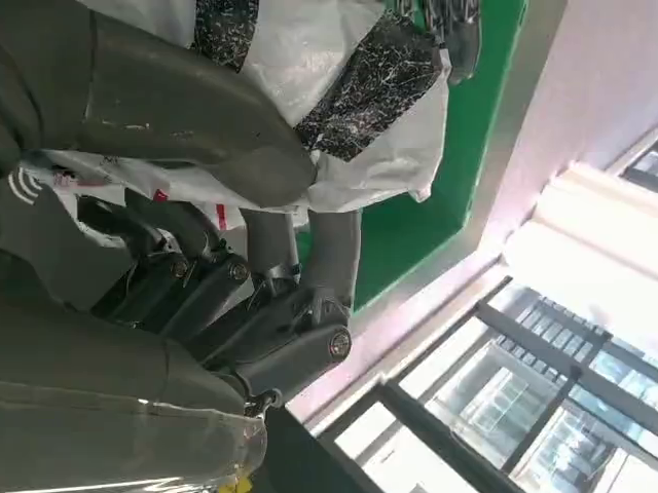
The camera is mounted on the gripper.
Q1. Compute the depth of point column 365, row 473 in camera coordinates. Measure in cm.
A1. Maybe 291 cm.

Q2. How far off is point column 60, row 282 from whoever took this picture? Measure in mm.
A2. Somewhere near 356 mm.

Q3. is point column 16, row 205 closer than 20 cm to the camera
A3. no

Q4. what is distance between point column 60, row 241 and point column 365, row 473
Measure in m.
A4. 3.00 m

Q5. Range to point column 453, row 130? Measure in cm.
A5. Looks like 67 cm.

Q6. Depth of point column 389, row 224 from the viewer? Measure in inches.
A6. About 28 in.

